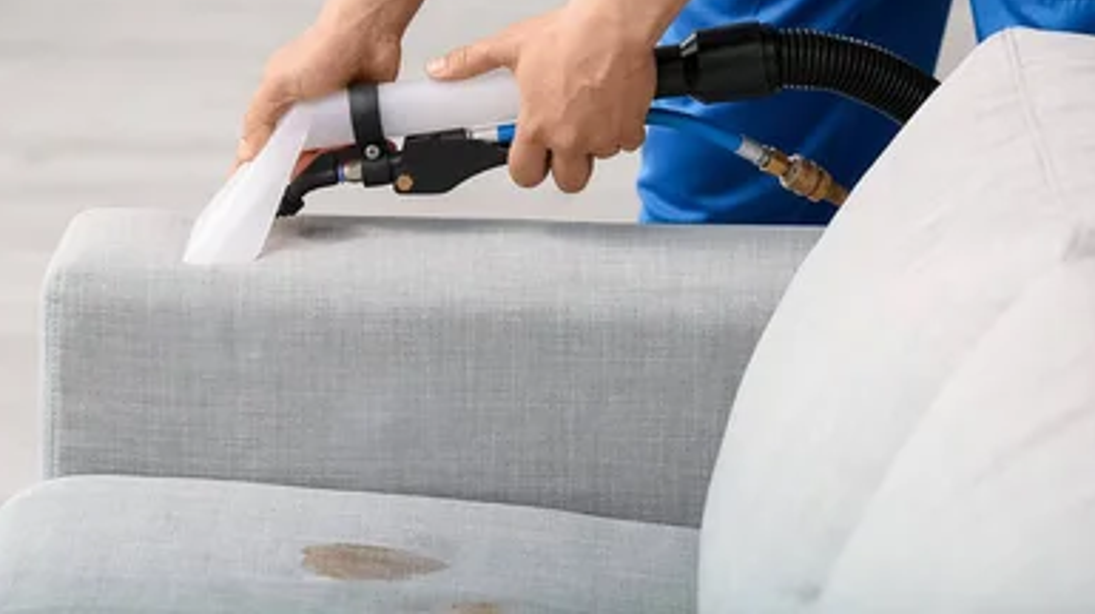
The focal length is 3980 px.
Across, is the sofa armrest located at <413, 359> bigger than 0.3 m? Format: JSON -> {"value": false}
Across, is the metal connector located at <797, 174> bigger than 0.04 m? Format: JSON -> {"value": false}
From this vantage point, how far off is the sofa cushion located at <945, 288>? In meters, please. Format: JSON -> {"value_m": 1.71}
